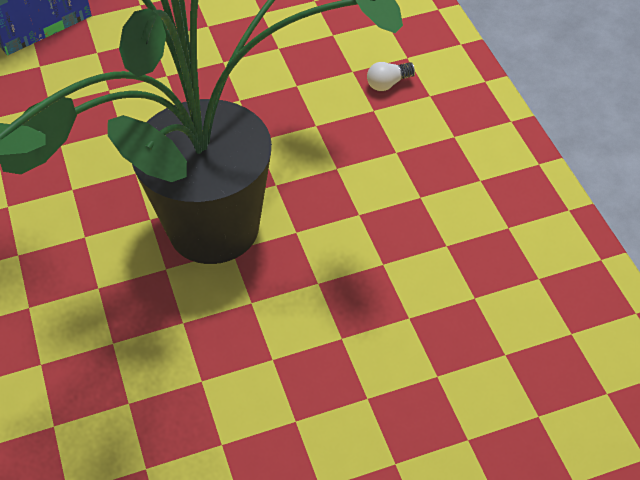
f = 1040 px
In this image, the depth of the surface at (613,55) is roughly 172.9 centimetres.
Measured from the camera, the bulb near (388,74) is 79.9 centimetres away.
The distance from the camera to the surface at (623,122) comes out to 163.3 centimetres.
